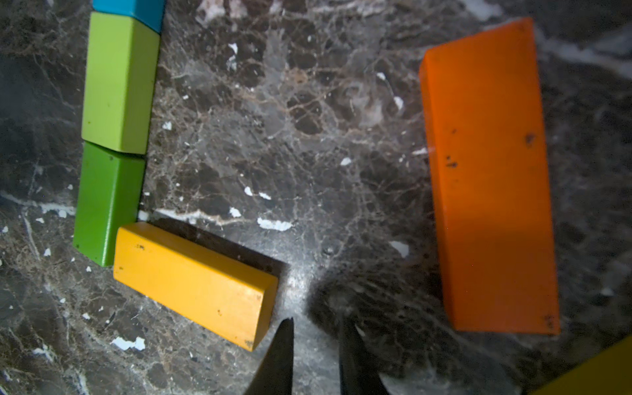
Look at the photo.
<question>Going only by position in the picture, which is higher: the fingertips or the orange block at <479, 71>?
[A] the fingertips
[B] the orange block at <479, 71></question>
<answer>[B]</answer>
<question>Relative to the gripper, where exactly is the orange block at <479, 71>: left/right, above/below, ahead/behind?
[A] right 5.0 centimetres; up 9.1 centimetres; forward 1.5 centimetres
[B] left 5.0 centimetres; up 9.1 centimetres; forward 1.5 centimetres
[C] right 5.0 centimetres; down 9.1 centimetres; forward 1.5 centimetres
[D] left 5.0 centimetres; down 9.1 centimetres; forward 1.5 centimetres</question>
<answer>[A]</answer>
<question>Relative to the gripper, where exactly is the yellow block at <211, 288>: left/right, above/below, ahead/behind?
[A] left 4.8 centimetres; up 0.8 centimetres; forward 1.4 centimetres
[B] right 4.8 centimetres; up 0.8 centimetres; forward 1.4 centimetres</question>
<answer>[A]</answer>
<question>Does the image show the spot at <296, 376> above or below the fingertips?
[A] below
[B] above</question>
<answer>[A]</answer>
